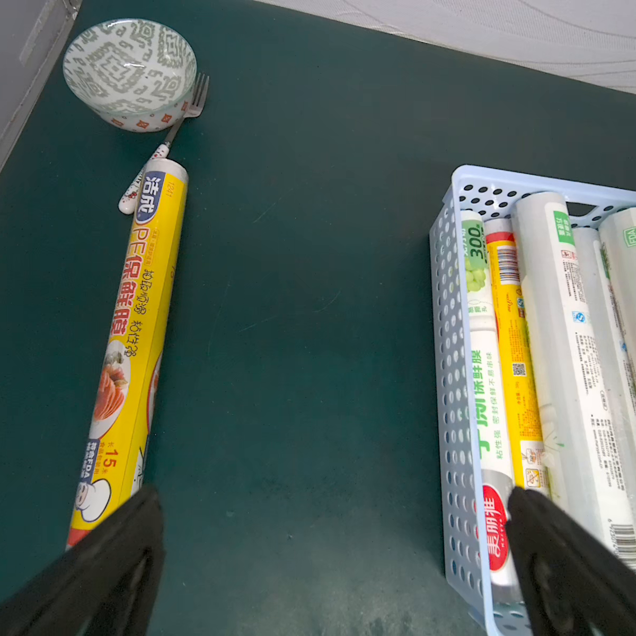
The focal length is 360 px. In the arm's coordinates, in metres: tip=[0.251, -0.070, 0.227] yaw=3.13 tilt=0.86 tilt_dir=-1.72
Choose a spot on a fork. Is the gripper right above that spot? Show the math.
Fork: at (129, 202)
Spot straight below the gripper: (302, 476)
Offset right in the image: about -0.175 m
Offset up in the image: about 0.227 m
Image right, in the arm's axes = (cos(yaw), sin(yaw)) = (cos(3.13), sin(3.13)) = (-1.000, 0.012)
Image up, in the arm's axes = (-sin(yaw), cos(yaw)) = (-0.012, -1.000)
Move = offset right * image right + offset up * image up = -0.175 * (-1.000, 0.012) + 0.227 * (-0.012, -1.000) = (0.172, -0.229) m
New position = tip + move = (0.251, -0.070) + (0.172, -0.229) = (0.423, -0.299) m
Length of the move = sqrt(0.172^2 + (-0.229)^2) = 0.286 m
Lined up (within 0.02 m)? 0.286 >= 0.02, so no
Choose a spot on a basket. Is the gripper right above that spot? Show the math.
Basket: at (489, 191)
Spot straight below the gripper: (302, 476)
Offset right in the image: about 0.166 m
Offset up in the image: about 0.234 m
Image right, in the arm's axes = (cos(yaw), sin(yaw)) = (cos(3.13), sin(3.13)) = (-1.000, 0.012)
Image up, in the arm's axes = (-sin(yaw), cos(yaw)) = (-0.012, -1.000)
Move = offset right * image right + offset up * image up = 0.166 * (-1.000, 0.012) + 0.234 * (-0.012, -1.000) = (-0.169, -0.232) m
New position = tip + move = (0.251, -0.070) + (-0.169, -0.232) = (0.082, -0.302) m
Length of the move = sqrt((-0.169)^2 + (-0.232)^2) = 0.287 m
Lined up (within 0.02 m)? 0.287 >= 0.02, so no
